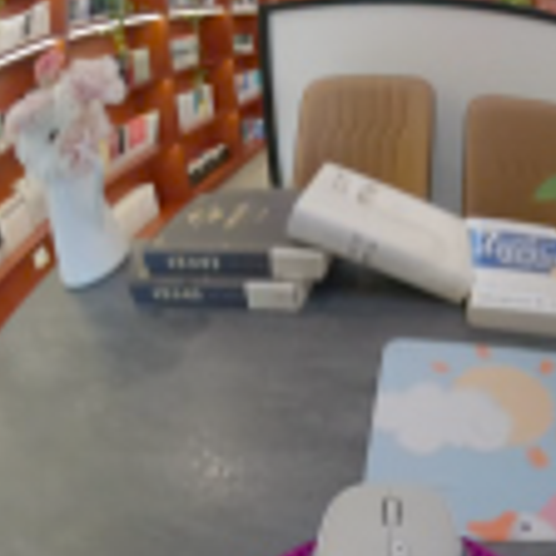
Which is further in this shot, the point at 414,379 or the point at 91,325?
the point at 91,325

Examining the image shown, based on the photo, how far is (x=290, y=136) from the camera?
1.511 metres

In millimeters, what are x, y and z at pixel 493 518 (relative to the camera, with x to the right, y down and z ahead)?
(150, 169, 246)

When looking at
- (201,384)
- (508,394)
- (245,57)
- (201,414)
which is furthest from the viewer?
(245,57)

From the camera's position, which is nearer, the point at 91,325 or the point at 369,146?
the point at 91,325

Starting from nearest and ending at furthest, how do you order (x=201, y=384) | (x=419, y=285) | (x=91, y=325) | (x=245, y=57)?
1. (x=201, y=384)
2. (x=419, y=285)
3. (x=91, y=325)
4. (x=245, y=57)

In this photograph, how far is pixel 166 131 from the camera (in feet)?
8.223

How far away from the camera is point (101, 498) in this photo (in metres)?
0.324

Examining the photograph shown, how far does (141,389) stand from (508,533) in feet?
1.203

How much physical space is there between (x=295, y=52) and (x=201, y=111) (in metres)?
1.780

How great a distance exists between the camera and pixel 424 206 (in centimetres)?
55.3

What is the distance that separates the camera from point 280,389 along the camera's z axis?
39.4 centimetres

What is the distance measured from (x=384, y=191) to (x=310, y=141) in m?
0.850

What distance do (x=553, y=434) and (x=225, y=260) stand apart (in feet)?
1.278

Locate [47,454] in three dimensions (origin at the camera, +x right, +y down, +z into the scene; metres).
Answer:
(-0.252, 0.159, 0.377)

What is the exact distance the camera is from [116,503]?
0.318 metres

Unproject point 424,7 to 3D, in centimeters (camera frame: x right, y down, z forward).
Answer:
(37.8, -89.2, 112.0)

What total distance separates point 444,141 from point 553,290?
41.68 inches

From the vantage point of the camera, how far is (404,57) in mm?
1231

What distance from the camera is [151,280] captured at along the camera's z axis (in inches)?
21.42

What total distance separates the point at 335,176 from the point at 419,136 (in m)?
0.806

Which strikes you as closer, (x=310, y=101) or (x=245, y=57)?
(x=310, y=101)

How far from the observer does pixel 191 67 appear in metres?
2.651
